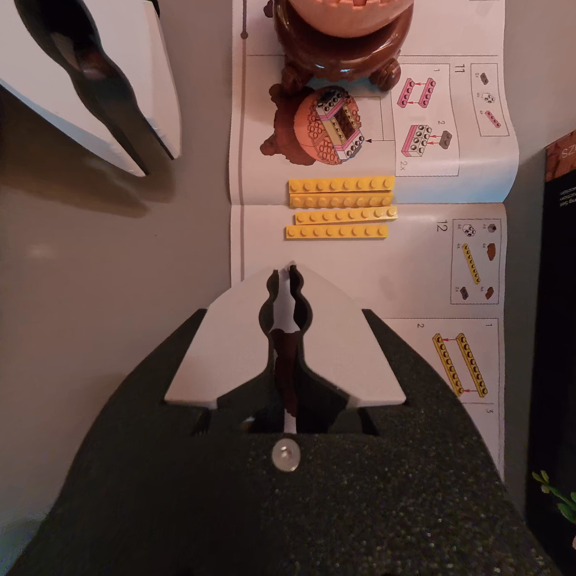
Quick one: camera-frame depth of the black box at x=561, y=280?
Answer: 14.3 centimeters.
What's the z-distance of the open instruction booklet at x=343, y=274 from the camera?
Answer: 15.7 centimeters.
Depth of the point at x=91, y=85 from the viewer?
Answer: 16.0 centimeters.
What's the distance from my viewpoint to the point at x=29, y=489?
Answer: 15.8 centimeters.
